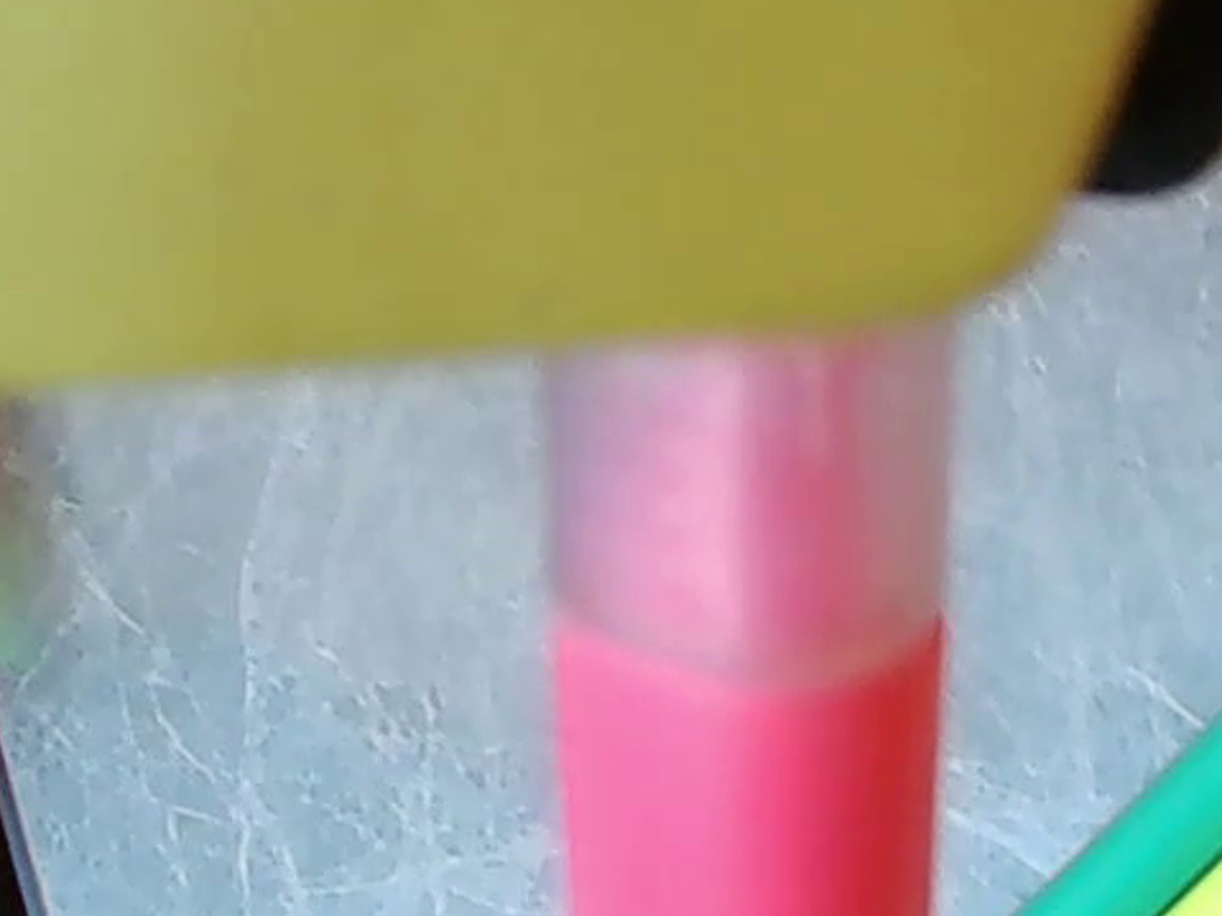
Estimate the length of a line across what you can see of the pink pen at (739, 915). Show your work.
Physical size: about 1.4 cm
Opposite edges: (567, 915), (929, 915)
Apparent size = 929 - 567 = 362 px
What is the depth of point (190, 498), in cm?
36.5
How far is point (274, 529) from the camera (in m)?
0.348
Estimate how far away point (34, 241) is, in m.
0.039
